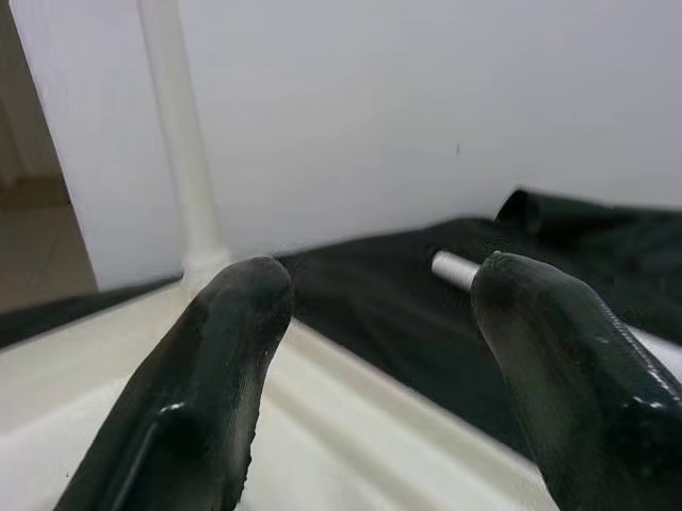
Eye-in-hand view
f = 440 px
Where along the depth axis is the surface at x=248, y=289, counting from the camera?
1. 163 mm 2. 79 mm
2
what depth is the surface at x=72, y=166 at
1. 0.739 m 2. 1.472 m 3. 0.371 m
3
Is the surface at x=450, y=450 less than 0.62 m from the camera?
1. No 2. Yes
2
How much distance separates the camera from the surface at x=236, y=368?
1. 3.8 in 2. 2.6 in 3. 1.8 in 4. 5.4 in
2
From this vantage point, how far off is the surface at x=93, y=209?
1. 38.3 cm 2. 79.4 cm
1
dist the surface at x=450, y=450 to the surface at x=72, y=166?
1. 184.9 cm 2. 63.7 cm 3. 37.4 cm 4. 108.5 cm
3
